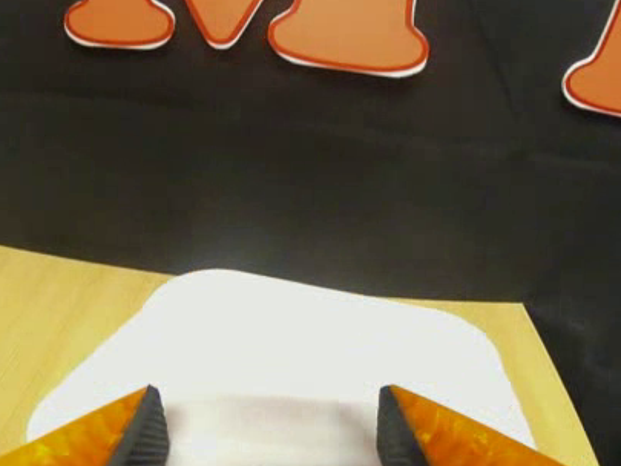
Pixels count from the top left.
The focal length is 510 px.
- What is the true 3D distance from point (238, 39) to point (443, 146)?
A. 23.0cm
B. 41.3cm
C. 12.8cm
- A
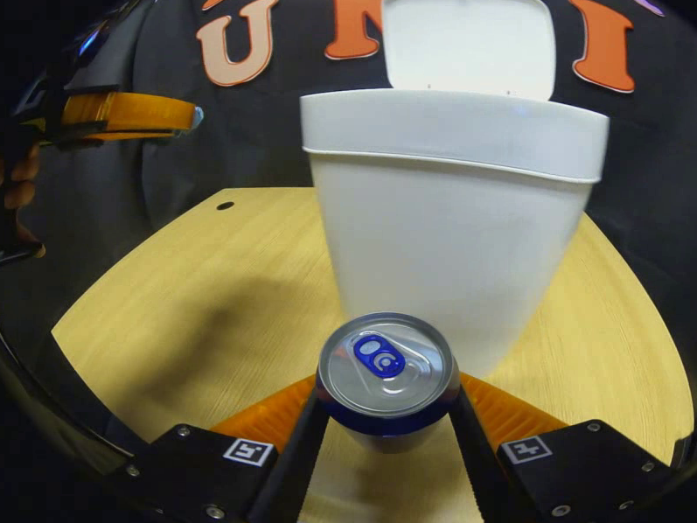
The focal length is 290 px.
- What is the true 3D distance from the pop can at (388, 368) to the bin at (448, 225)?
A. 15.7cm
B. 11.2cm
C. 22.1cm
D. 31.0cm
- B
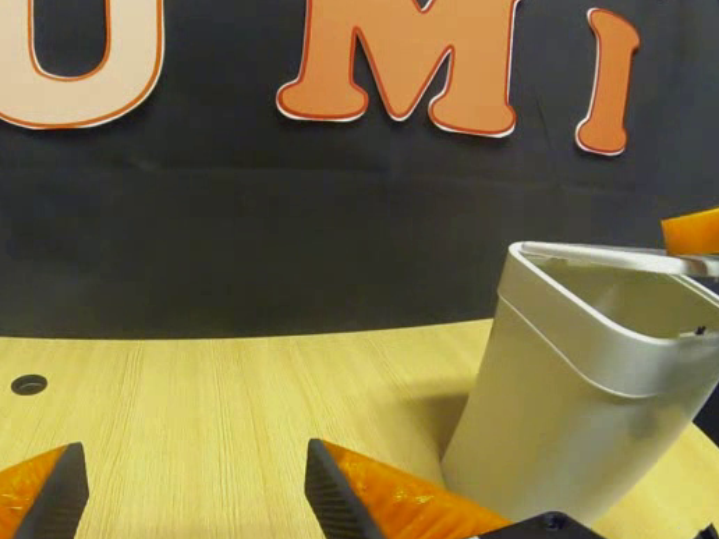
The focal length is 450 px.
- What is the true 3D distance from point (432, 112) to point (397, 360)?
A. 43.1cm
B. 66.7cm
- A
